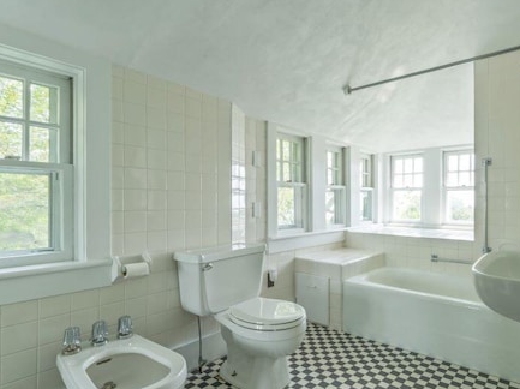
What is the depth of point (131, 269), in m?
1.752
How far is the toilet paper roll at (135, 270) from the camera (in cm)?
174.5
